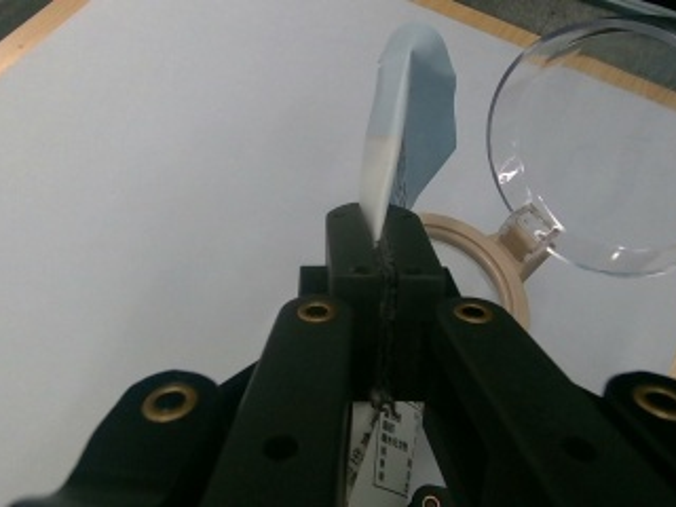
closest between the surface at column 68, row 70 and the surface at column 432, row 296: The surface at column 432, row 296.
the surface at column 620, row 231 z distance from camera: 0.149 m.
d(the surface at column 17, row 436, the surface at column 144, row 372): 0.073 m.
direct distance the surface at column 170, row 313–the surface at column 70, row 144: 0.158 m.
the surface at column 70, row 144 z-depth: 0.331 m.
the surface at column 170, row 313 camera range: 0.277 m.
